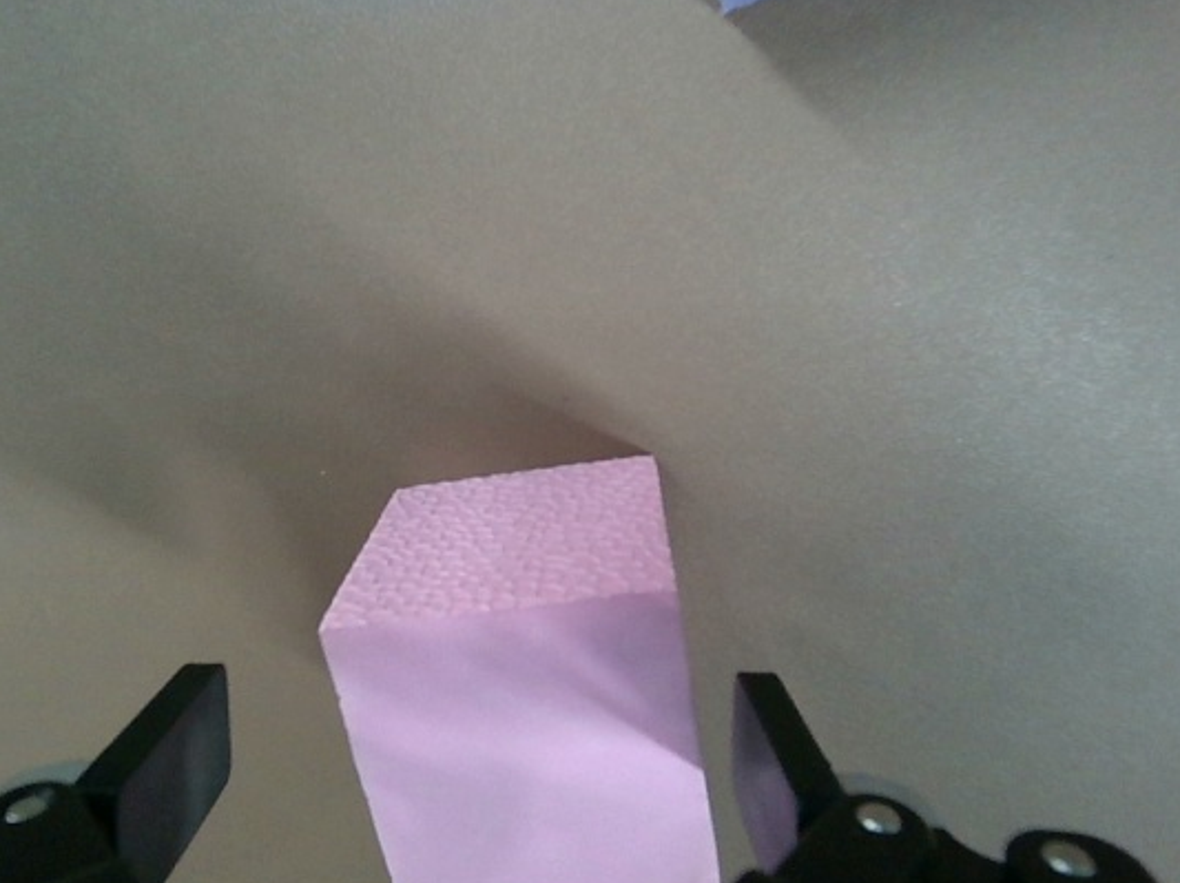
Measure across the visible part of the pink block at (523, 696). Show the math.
Real size ≈ 5.6 cm
Opposite edges: (346, 724), (687, 672)
Size in the image = √((687 - 346)² + (724 - 672)²) = 345 px
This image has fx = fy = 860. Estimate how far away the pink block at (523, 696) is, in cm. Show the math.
Distance from the camera = focal length · real size / size in the image = 860 · 5.6 / 345 = 14.0 cm
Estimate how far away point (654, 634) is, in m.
0.131
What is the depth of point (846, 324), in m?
0.182
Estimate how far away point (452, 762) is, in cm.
13.9
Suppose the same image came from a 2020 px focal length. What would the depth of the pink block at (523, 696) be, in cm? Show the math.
Distance from the camera = focal length · real size / size in the image = 2020 · 5.6 / 345 = 32.8 cm
